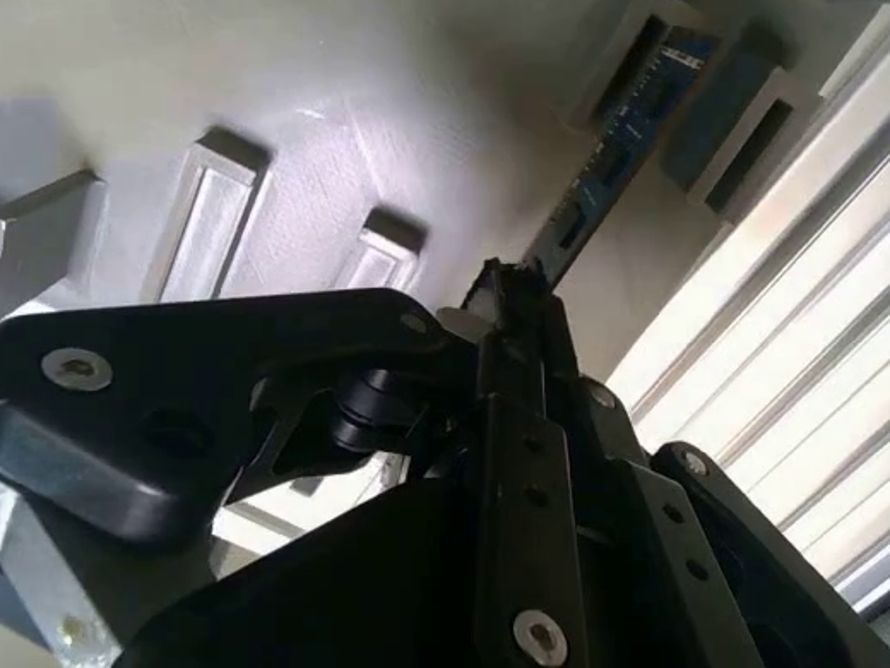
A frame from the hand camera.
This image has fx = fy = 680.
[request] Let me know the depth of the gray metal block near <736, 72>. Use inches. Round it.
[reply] 7 inches
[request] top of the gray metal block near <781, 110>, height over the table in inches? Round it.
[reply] 1 inch
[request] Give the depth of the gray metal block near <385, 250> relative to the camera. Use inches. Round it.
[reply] 7 inches
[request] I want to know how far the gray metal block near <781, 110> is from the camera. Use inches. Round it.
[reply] 6 inches
